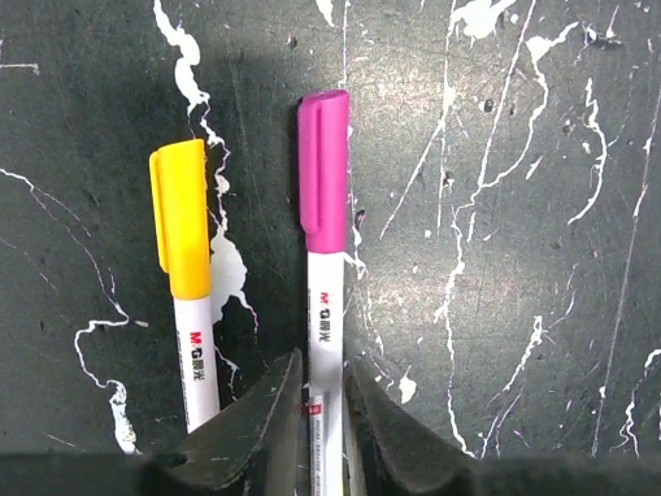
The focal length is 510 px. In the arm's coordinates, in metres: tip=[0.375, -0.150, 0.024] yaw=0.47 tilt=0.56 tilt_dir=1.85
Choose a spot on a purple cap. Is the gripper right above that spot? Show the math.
Purple cap: pixel (324, 112)
Spot straight below the gripper: (321, 365)
Offset right in the image ≈ 0.000 m
Offset up in the image ≈ 0.069 m
Image right, in the arm's axes = (cos(yaw), sin(yaw)) = (cos(0.47), sin(0.47)) = (0.892, 0.453)
Image up, in the arm's axes = (-sin(yaw), cos(yaw)) = (-0.453, 0.892)
Move = offset right · image right + offset up · image up = 0.000 · (0.892, 0.453) + 0.069 · (-0.453, 0.892) = (-0.031, 0.062) m
Goal = tip + move = (0.375, -0.150) + (-0.031, 0.062) = (0.344, -0.088) m
Length of the move = √((-0.031)² + 0.062²) = 0.069 m
Lined up (within 0.02 m)? 0.069 ≥ 0.02, so no
